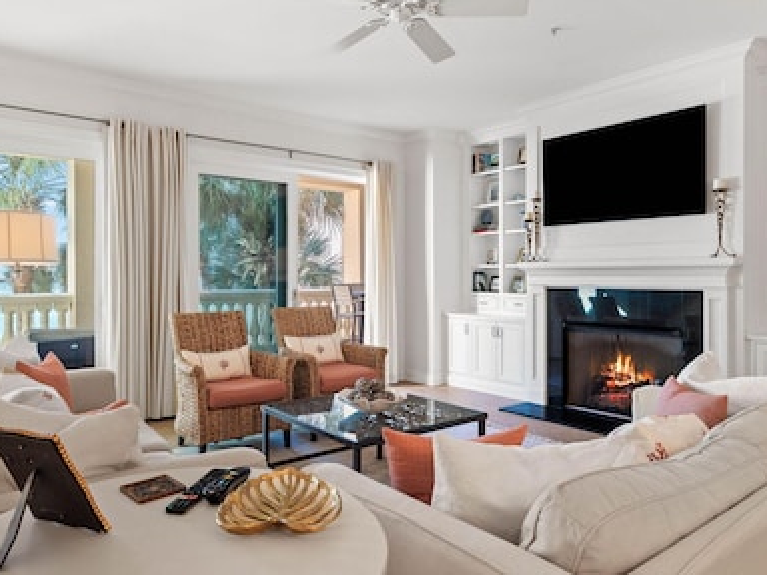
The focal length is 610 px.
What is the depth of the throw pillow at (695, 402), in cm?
217.2
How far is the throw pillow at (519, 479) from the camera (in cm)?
129.2
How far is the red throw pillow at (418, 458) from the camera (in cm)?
151.5
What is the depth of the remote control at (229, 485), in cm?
139.9
